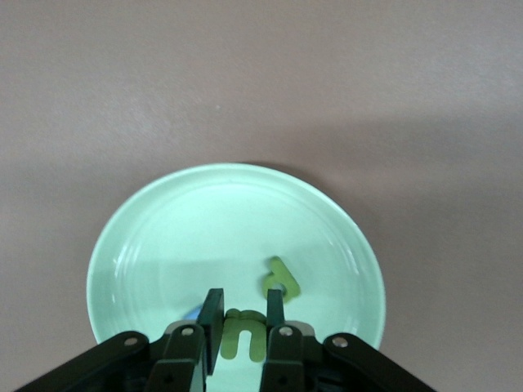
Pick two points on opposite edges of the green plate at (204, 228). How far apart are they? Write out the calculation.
Actual size: about 17.9 cm
Opposite edges: (93, 251), (374, 257)
Size in the image = sqrt((374 - 93)^2 + (257 - 251)^2) = 281 px
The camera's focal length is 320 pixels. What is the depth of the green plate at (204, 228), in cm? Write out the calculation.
Distance from the camera = focal length * actual size / size in the image = 320 * 17.9 / 281 = 20.4 cm
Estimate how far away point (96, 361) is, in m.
0.099
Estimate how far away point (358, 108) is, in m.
0.205
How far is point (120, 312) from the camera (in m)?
0.230
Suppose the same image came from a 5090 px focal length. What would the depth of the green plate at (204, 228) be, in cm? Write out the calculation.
Distance from the camera = focal length * actual size / size in the image = 5090 * 17.9 / 281 = 324.2 cm
